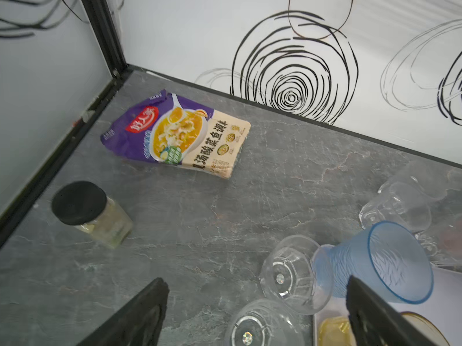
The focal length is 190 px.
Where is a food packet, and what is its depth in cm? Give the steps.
Pixel: (177, 135)
Edge pixels: (121, 115), (236, 158)
Span in the image = sqrt((236 - 121)**2 + (158 - 115)**2) = 123 px
Real span ~ 23.8 cm
Distance from the camera = focal length * real span / span in the image = 190 * 23.8 / 123 = 36.8 cm
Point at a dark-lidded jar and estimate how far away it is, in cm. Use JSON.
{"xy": [83, 209], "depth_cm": 19.7}
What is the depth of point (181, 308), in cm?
26.4
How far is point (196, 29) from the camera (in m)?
0.422
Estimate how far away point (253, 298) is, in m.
0.290
